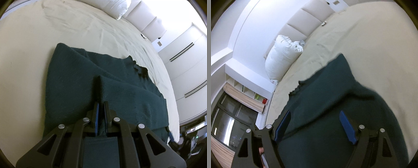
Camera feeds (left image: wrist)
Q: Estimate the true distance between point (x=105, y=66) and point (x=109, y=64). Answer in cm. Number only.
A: 1.5
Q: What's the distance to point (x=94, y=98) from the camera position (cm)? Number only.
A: 13.0
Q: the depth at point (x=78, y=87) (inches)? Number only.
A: 5.0
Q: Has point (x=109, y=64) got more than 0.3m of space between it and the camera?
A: No
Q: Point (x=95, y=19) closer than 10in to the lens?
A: No
